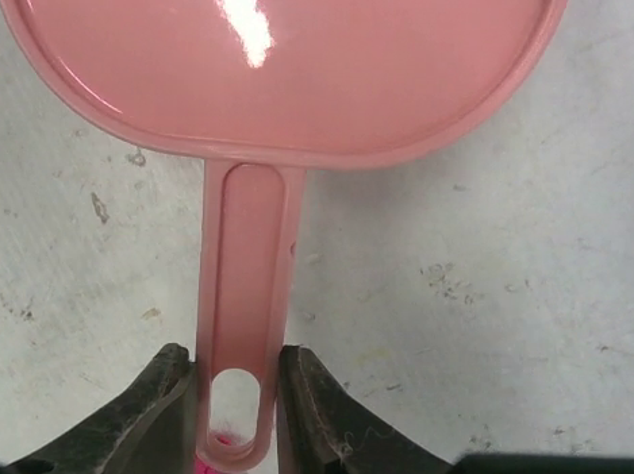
Width of the thin handle at pixel (254, 193) please. I'd put it at 2.1 cm.
For this image, determine the depth of the thin handle at pixel (254, 193). 13.4 cm.
